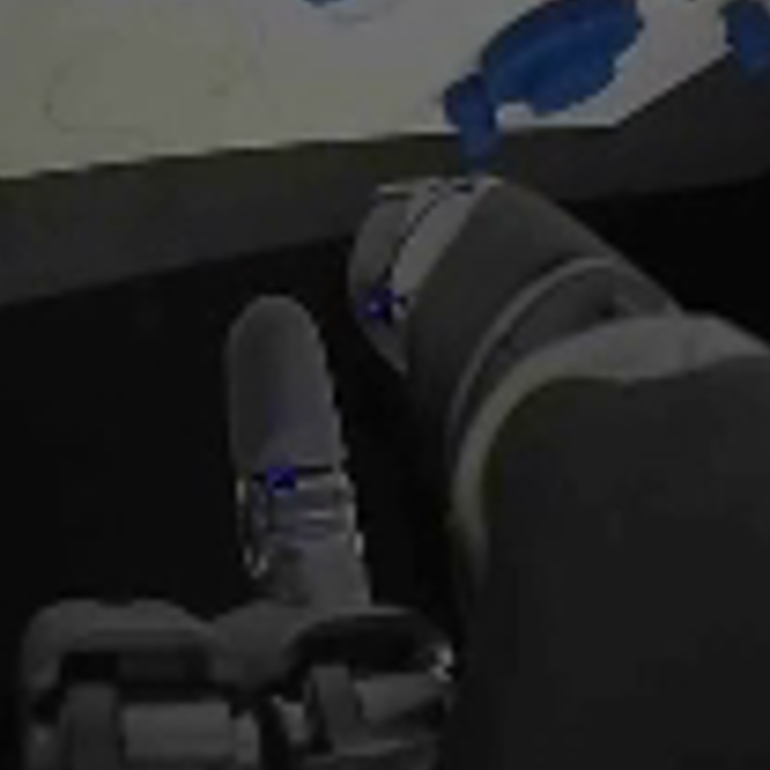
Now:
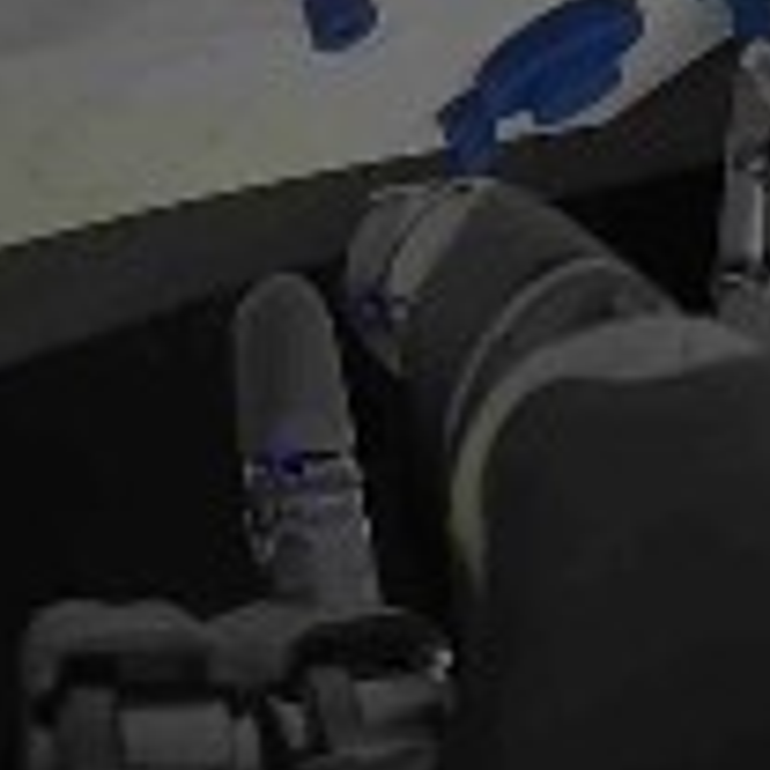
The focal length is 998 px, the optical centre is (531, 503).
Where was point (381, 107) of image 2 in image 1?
[384, 80]
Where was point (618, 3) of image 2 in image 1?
[615, 1]
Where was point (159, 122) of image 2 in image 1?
[169, 68]
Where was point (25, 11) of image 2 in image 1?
out of view
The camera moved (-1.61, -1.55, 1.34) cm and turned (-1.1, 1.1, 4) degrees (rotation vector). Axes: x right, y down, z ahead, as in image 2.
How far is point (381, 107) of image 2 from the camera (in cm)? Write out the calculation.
Match in image 1: (384, 80)
Lens distortion: too large to triangulate
Depth by eye ~ 32.0 cm
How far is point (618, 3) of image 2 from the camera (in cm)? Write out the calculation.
Match in image 1: (615, 1)
Lens distortion: too large to triangulate
Depth by eye ~ 31.9 cm
